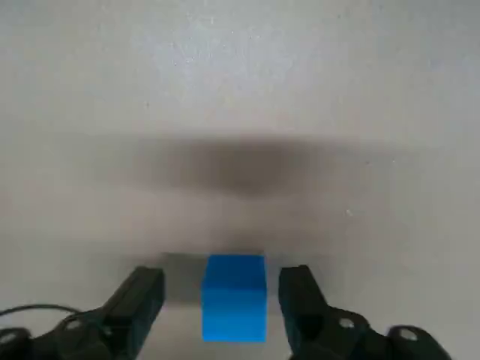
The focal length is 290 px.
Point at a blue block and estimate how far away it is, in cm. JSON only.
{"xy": [234, 285], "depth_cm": 15.2}
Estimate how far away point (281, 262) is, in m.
0.19
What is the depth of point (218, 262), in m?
0.17
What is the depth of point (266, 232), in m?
0.18
